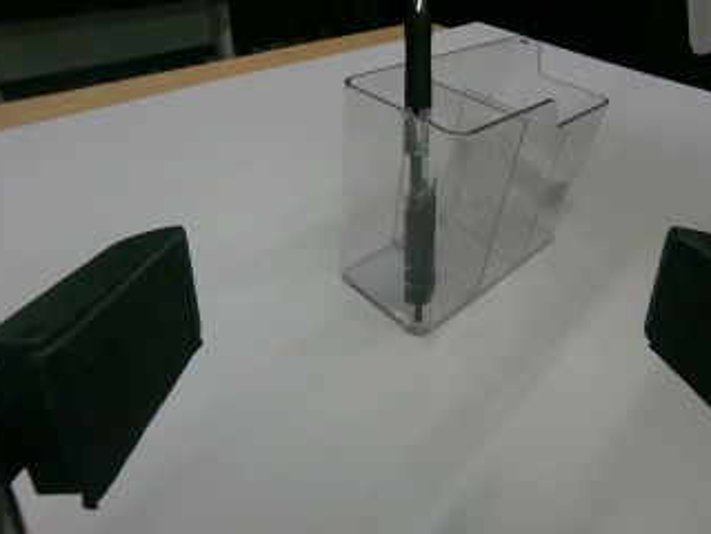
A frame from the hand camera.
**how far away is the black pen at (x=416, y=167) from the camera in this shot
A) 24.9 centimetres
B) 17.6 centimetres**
B)

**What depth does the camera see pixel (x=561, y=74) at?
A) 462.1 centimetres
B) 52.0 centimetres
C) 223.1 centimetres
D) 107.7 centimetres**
B)

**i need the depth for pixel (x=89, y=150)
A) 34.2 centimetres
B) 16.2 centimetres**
A)

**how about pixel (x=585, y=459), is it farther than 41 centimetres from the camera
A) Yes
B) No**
B)

